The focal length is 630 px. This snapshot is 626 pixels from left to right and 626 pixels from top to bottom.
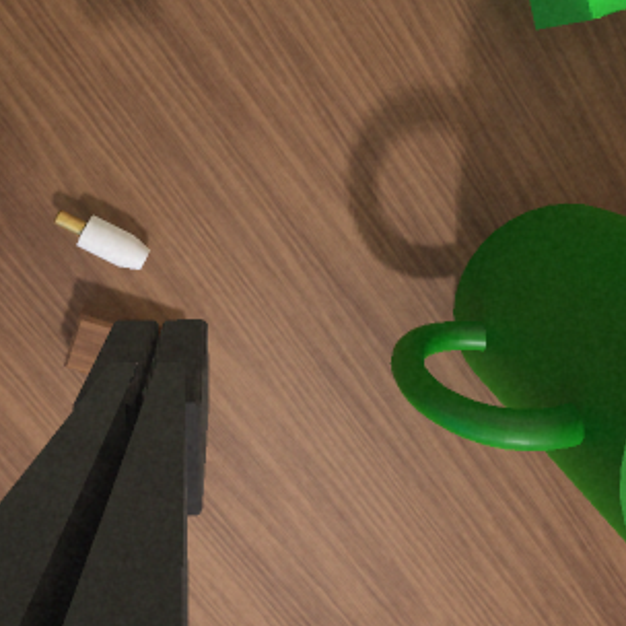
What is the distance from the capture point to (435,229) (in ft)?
0.78

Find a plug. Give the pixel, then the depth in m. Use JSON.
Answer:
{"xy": [106, 239], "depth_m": 0.209}

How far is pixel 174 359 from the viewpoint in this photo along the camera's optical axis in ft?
0.38

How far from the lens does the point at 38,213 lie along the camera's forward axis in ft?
0.70

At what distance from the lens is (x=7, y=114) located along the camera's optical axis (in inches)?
7.87

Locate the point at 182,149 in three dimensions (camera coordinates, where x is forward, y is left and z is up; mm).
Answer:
(213, 46, 58)

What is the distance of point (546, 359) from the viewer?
185 millimetres

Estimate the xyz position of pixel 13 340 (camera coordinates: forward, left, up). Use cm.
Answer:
(22.8, 11.2, -1.0)

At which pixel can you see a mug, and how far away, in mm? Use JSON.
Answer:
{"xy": [608, 365], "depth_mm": 162}

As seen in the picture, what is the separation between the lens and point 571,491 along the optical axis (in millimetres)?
284

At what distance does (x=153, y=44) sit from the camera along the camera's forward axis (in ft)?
0.65

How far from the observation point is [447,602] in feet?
0.97
